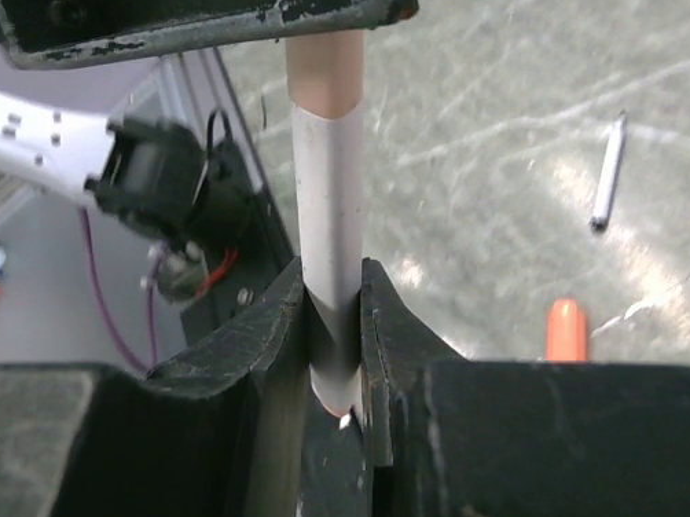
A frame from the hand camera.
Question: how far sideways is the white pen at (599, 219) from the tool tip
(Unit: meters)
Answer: right 0.167 meters

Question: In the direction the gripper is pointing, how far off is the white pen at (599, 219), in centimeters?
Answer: 14.1 centimeters

